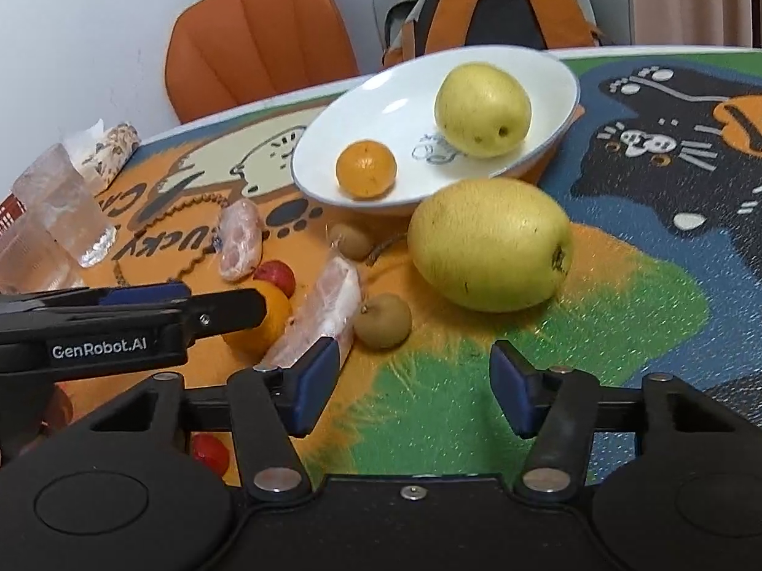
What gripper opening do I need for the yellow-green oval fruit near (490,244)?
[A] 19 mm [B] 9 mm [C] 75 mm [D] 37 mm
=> [C]
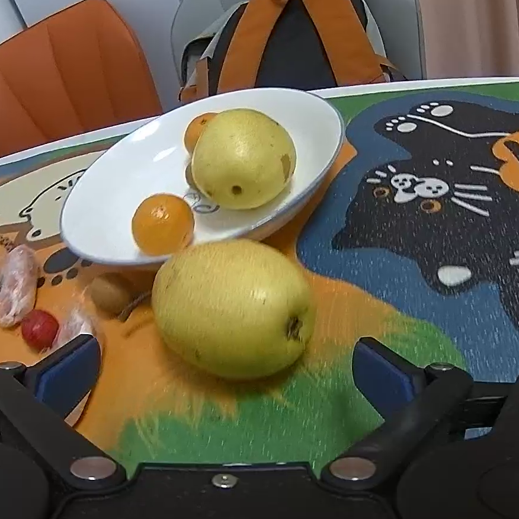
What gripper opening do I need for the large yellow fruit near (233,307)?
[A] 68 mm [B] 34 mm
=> [A]
